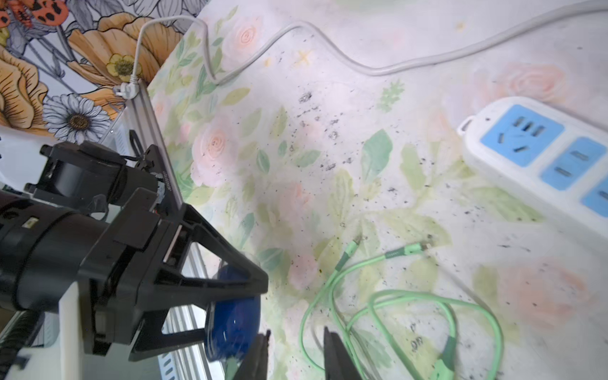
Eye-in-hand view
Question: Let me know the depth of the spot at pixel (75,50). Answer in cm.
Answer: 48.2cm

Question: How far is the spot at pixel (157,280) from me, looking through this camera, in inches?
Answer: 5.0in

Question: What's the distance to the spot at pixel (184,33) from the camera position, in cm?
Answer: 55.5cm

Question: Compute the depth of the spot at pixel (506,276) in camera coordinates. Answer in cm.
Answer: 18.6cm

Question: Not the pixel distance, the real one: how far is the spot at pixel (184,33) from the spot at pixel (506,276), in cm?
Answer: 68.7cm

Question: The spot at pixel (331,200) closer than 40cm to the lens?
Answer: yes

